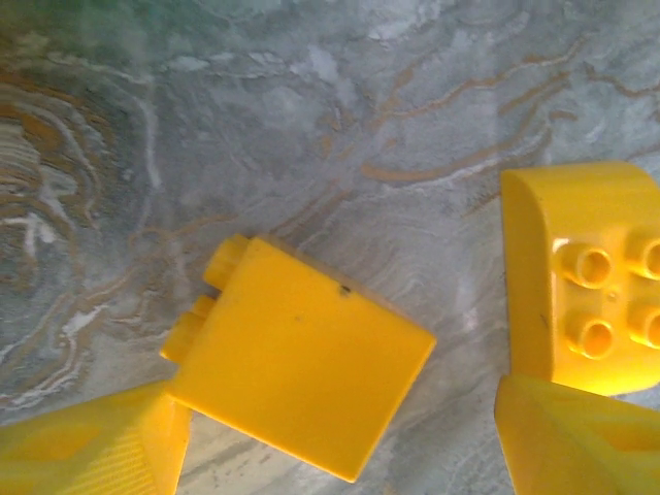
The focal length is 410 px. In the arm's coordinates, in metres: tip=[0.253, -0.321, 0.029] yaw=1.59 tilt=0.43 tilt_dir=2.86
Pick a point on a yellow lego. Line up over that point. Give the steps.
Yellow lego: pixel (294, 360)
Going straight down, the gripper lands at: (340, 400)
Offset right in the image ≈ -0.012 m
Offset up in the image ≈ 0.014 m
Image right, in the arm's axes = (cos(yaw), sin(yaw)) = (cos(1.59), sin(1.59)) = (-0.019, 1.000)
Image up, in the arm's axes = (-sin(yaw), cos(yaw)) = (-1.000, -0.019)
Move = offset right * image right + offset up * image up = -0.012 * (-0.019, 1.000) + 0.014 * (-1.000, -0.019) = (-0.014, -0.012) m
Target = tip + move = (0.253, -0.321) + (-0.014, -0.012) = (0.239, -0.333) m
Length of the move = sqrt((-0.014)^2 + (-0.012)^2) = 0.018 m
Lined up already (within 0.02 m)? 0.018 < 0.02, so yes
